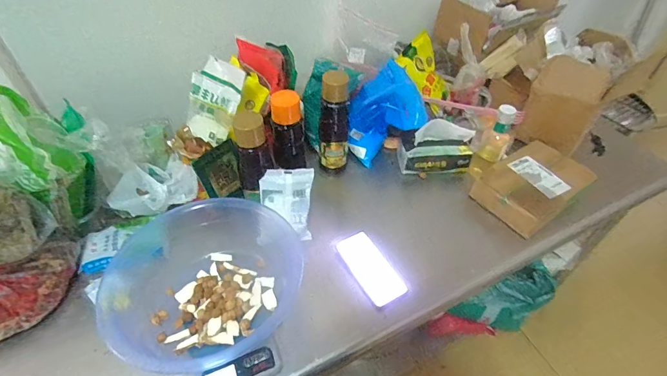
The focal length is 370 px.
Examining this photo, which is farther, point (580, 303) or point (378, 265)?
point (580, 303)

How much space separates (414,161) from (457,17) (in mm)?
472

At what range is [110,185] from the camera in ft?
2.487

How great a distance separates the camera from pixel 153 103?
3.344 ft

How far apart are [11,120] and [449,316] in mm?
1156

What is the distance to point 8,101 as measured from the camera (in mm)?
583

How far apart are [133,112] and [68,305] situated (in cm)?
52.8

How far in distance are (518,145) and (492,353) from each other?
77.3cm

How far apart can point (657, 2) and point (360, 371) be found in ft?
6.104

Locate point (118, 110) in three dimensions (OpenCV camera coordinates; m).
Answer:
(-0.563, -0.202, 0.980)

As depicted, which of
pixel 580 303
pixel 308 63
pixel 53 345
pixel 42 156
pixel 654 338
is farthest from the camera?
pixel 580 303

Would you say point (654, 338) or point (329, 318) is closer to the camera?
point (329, 318)

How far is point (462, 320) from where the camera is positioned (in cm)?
114.6

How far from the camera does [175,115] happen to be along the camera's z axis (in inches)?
41.15

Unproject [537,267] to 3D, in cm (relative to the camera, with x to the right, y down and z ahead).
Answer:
(57.2, 22.4, 105.2)

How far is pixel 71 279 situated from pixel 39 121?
0.286 meters

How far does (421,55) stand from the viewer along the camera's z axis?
99.4cm

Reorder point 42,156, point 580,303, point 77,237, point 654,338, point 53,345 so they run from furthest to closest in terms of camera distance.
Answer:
point 580,303 → point 654,338 → point 77,237 → point 53,345 → point 42,156

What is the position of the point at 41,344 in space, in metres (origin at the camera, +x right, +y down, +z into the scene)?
(-0.483, 0.259, 0.619)

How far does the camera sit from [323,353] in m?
0.666

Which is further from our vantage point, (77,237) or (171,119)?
(171,119)

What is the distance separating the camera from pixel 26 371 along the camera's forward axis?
58.5cm

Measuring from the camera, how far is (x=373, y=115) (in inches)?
36.13
